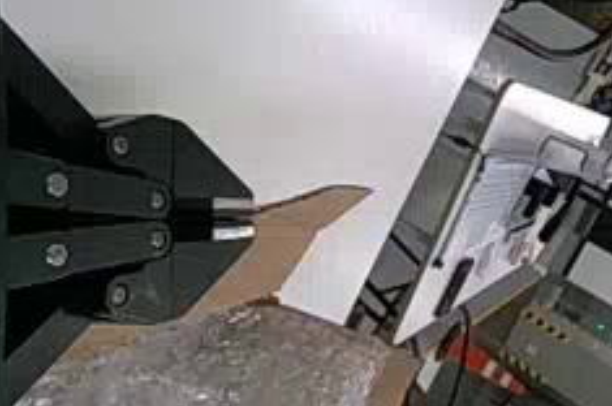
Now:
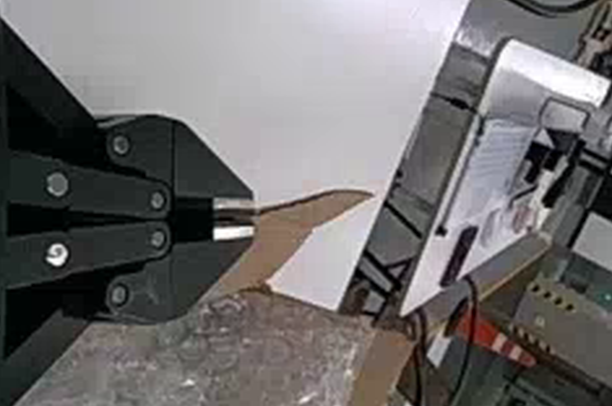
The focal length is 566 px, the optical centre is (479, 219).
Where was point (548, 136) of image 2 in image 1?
[547, 174]
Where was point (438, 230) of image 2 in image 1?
[435, 262]
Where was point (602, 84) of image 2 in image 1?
[602, 122]
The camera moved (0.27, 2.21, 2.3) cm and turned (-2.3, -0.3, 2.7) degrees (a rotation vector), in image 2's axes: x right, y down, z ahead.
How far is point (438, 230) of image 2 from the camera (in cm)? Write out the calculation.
Match in image 1: (435, 262)
Lens distortion: small
Without the rotation = (435, 262) rotated by (2.3, 0.3, -2.7) degrees = (440, 241)
Disparity in y = 241 - 230 = 11 px
Pixels from centre = 241 - 219 = 22 px
Depth = (focal length · move down - pixels from centre · move ahead) / disparity = (566 · 2.21 - 22 · 2.3) / 11 = (1250.86 - 50.6) / 11 = 1200.26 / 11 = 109.1 cm
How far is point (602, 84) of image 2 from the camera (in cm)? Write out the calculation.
Match in image 1: (602, 122)
Lens distortion: small
Without the rotation = (602, 122) rotated by (2.3, 0.3, -2.7) degrees = (601, 92)
Disparity in y = 92 - 84 = 8 px, too small to triangulate
Estimated depth ≈ 182.2 cm
